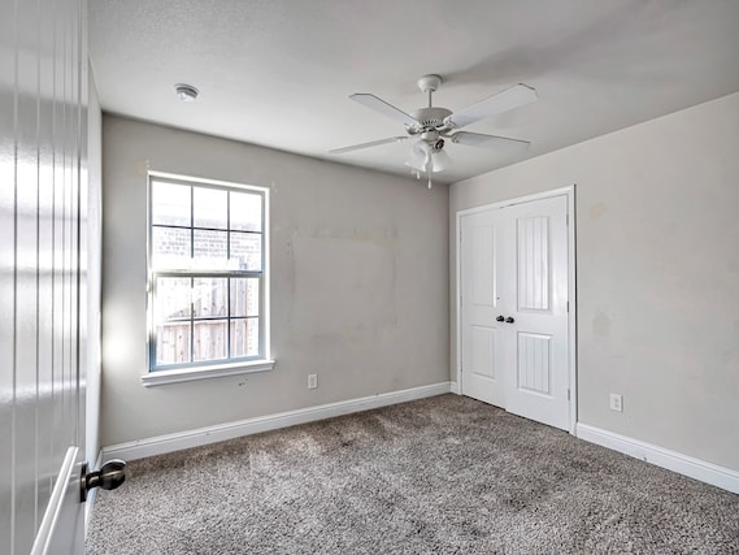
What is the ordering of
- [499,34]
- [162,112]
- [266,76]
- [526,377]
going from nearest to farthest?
[499,34]
[266,76]
[162,112]
[526,377]

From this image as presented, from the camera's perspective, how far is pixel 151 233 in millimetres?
2989

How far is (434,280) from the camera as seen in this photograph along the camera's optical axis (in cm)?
449

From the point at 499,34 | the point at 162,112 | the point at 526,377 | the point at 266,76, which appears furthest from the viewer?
the point at 526,377

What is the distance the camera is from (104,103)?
102 inches

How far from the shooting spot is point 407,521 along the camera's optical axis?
213 cm

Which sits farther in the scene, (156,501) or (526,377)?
(526,377)

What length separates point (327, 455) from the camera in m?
2.91

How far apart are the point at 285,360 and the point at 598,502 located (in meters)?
2.45

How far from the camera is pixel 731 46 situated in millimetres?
1947

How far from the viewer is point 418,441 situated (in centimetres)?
316

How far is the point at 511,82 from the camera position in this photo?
7.54ft

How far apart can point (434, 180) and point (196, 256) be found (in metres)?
2.58

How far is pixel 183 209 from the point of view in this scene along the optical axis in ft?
10.3

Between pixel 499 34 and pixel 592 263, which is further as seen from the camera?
pixel 592 263

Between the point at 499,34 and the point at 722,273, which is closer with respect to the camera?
the point at 499,34

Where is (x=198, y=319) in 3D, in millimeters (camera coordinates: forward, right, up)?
(3172, -1366, -332)

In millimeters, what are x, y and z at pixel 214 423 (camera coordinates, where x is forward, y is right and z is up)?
(3151, -1224, -1153)

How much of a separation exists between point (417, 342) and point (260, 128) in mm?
2649

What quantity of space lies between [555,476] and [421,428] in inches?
45.0

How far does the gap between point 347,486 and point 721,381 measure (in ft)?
8.08

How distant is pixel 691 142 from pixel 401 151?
2041 millimetres

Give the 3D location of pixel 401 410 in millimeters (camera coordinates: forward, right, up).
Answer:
(3906, 321, -1306)
